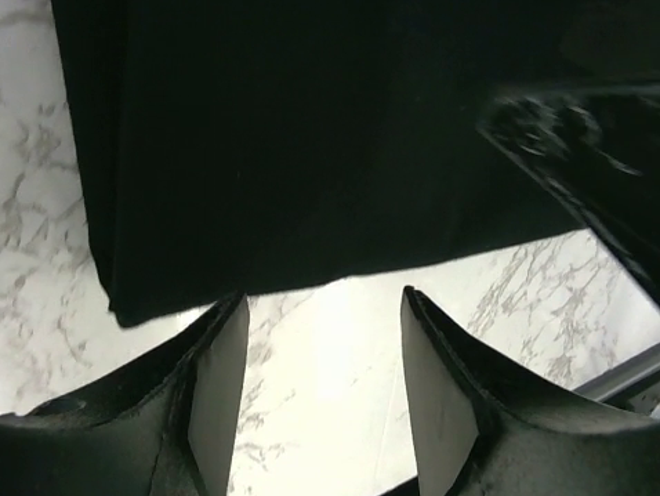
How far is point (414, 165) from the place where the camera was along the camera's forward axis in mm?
202

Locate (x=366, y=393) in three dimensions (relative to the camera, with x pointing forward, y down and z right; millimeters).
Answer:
(286, 76, 19)

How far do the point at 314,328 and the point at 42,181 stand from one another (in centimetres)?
12.7

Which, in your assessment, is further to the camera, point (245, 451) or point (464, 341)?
point (245, 451)

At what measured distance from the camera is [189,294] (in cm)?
18.2

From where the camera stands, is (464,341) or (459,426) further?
(464,341)

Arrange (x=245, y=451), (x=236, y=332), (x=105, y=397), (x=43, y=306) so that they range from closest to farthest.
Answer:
(x=105, y=397) < (x=236, y=332) < (x=43, y=306) < (x=245, y=451)

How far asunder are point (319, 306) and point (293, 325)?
0.014 m

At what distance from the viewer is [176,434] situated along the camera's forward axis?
80 mm

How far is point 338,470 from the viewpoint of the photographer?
12.37 inches

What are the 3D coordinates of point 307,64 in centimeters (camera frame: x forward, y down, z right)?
(16.1, -5.5, -0.7)

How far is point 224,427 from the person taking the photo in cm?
11.4

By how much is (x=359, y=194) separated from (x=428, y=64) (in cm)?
5.1

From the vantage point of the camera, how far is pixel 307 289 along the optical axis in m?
0.211

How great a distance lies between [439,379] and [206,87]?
3.96 inches

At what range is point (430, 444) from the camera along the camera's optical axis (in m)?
0.107

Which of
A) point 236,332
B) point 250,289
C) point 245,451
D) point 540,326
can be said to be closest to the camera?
point 236,332

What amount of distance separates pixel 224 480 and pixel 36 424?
6.3 cm

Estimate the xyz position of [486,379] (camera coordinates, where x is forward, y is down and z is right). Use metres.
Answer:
(0.087, 0.021, 0.025)

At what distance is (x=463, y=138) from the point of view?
20.8 centimetres

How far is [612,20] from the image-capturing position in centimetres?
15.2

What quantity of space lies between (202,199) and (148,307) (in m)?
0.042

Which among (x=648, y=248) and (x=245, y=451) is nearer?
(x=648, y=248)
